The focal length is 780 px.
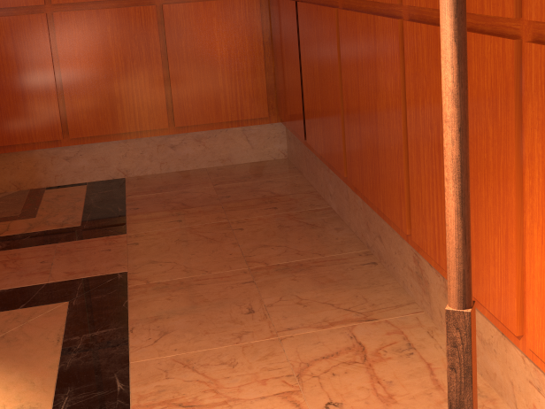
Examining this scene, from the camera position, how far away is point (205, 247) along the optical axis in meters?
3.64

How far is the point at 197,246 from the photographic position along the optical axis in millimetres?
3661

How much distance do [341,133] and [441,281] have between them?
1036mm

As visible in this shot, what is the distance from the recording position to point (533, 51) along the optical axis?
66.5 inches

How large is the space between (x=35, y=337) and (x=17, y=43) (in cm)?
226

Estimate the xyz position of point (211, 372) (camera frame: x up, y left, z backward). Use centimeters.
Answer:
(-53, 19, -256)

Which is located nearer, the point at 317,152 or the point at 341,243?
the point at 341,243

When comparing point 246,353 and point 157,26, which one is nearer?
point 246,353

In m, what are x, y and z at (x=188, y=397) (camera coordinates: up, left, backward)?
(-0.57, 0.25, -2.43)

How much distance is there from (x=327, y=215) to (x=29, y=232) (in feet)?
4.95

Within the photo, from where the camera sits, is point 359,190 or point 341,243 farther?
point 341,243

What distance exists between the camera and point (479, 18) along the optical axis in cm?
197

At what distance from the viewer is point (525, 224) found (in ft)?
6.07

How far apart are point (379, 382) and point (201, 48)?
2.88 m

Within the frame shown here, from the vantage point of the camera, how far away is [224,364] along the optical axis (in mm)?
2600

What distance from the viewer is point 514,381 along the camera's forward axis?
2168mm

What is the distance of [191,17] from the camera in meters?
4.69

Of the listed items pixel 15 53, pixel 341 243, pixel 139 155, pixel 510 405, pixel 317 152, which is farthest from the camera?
pixel 139 155

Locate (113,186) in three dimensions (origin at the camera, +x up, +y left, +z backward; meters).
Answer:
(0.11, 0.95, -4.77)

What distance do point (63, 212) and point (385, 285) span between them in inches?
80.0

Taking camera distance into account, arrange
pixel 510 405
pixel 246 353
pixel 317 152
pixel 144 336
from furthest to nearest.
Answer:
pixel 317 152 → pixel 144 336 → pixel 246 353 → pixel 510 405

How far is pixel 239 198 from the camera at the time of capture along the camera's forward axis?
4324 mm

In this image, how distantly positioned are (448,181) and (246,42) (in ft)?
13.2
